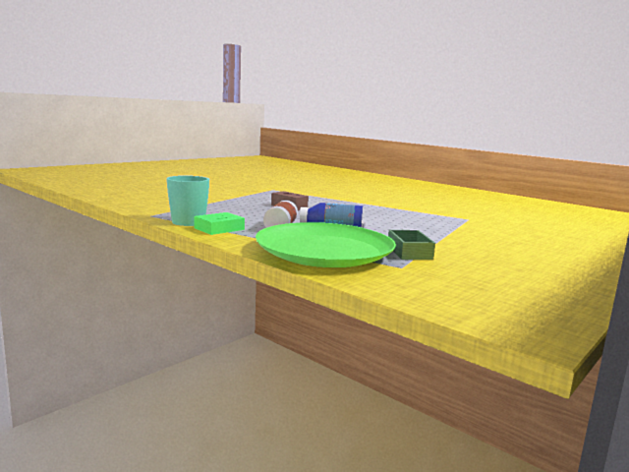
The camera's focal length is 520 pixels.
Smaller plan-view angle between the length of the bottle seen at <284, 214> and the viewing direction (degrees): 10
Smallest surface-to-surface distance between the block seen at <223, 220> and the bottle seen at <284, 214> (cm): 3.5
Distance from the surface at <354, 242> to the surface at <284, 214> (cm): 13.6
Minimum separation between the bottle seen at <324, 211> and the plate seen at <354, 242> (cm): 0.5
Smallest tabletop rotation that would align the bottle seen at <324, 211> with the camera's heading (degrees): 85
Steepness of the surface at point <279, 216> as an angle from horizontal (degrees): 89
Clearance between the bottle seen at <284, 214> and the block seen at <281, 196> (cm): 9.4
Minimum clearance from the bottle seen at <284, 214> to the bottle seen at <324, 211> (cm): 1.0
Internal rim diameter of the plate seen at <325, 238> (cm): 21.6
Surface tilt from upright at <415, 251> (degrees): 0
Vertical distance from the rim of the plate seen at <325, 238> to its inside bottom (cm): 1.7
